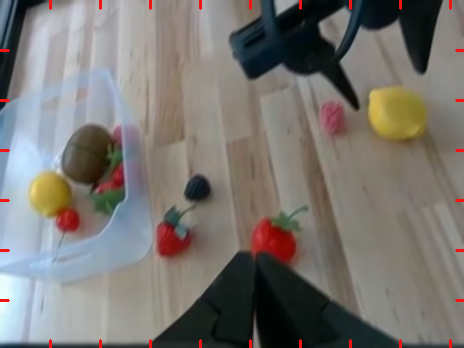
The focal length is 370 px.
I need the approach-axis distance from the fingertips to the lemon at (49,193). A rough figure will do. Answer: 27 cm
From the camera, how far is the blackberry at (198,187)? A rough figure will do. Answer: 35 cm
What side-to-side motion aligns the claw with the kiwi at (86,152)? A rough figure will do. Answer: left 15 cm
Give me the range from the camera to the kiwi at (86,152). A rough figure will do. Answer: 38 cm
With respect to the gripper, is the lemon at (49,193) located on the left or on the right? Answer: left
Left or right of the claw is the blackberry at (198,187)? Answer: left
